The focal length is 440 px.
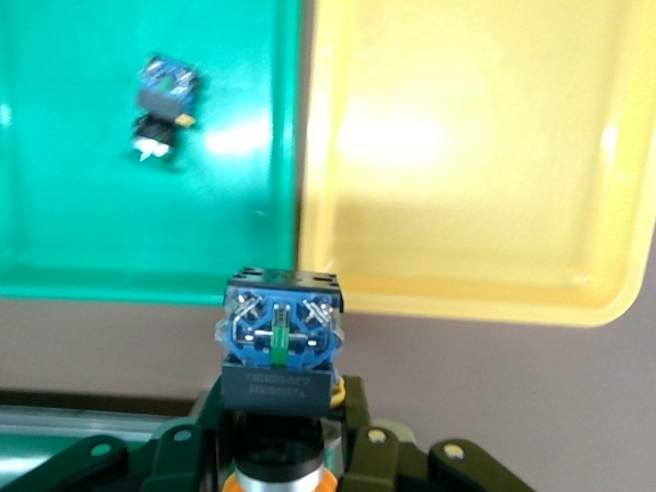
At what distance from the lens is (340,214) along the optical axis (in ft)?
1.160

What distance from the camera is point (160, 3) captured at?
0.323 m

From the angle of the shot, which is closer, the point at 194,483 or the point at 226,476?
the point at 194,483

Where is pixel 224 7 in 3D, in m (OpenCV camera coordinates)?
(-0.077, -0.179, 0.325)

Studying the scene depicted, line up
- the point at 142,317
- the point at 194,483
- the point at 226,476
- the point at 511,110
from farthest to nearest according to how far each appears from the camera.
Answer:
the point at 142,317, the point at 511,110, the point at 226,476, the point at 194,483

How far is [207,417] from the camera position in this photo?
12.8 centimetres

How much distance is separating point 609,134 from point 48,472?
1.325 feet

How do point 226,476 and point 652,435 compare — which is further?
point 652,435

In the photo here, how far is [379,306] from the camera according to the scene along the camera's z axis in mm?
344

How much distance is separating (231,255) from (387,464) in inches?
10.74

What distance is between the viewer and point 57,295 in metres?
0.338

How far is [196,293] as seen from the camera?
13.44 inches

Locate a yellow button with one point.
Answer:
(338,393)

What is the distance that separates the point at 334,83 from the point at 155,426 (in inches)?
11.19

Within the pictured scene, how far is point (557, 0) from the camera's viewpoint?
0.327 m

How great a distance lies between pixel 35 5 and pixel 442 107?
316mm

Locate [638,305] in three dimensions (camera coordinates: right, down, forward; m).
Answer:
(0.263, 0.050, 0.372)

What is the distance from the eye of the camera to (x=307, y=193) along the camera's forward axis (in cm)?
32.5
